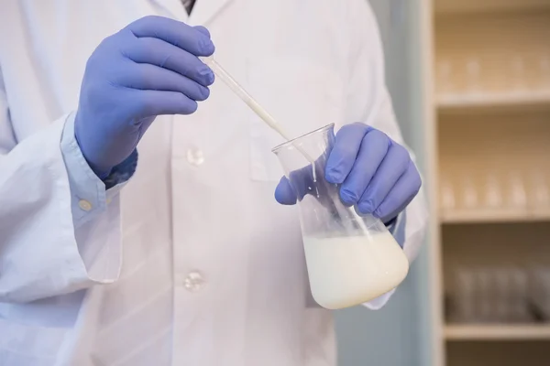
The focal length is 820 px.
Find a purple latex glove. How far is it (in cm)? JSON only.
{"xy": [139, 86], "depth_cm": 62.1}
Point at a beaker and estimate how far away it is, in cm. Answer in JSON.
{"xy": [337, 231], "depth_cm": 65.5}
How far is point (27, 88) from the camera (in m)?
0.723
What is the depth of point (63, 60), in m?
0.734
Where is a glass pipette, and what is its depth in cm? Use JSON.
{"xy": [266, 118], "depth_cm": 64.6}
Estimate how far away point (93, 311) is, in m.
0.704
